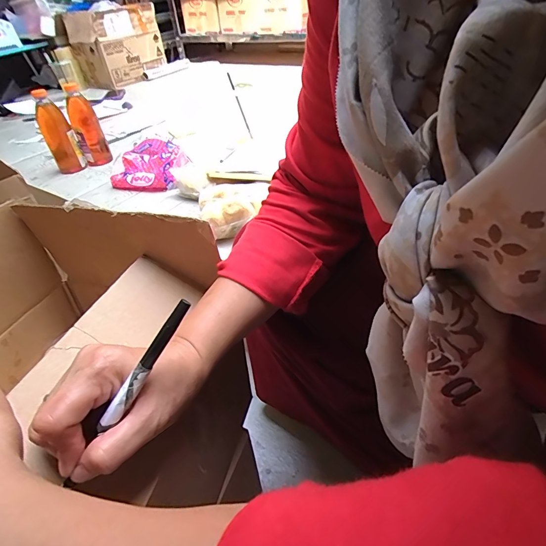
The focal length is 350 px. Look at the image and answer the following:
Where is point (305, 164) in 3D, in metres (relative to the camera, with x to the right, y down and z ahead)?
(0.030, -0.097, 0.316)

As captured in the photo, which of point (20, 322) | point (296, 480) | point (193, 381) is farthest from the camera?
point (296, 480)

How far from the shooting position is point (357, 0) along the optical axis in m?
0.15

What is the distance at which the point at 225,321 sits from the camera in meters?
0.28

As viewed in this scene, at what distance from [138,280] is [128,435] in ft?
0.54

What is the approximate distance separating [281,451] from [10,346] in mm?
420

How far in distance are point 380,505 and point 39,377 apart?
249 mm

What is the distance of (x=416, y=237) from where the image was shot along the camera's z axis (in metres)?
0.13

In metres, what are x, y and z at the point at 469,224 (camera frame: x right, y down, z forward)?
(0.055, -0.014, 0.100)

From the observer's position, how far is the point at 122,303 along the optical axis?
1.019 feet

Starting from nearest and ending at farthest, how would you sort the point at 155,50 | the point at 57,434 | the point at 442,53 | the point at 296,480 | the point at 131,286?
1. the point at 442,53
2. the point at 57,434
3. the point at 131,286
4. the point at 296,480
5. the point at 155,50

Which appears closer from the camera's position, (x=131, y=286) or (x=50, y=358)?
(x=50, y=358)

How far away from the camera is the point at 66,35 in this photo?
1.75 metres

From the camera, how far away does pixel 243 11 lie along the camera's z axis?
189.0cm

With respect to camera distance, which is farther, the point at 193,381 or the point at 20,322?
the point at 20,322

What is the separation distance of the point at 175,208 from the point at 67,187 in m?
0.35

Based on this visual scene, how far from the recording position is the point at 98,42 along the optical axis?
65.41 inches

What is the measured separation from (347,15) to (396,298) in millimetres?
121

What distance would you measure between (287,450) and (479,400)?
52.3cm

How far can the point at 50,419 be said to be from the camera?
181 millimetres

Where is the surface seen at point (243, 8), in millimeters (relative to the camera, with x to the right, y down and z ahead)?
(-156, -1404, 1874)

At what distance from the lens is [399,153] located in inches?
5.51

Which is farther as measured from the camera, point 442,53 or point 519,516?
point 442,53
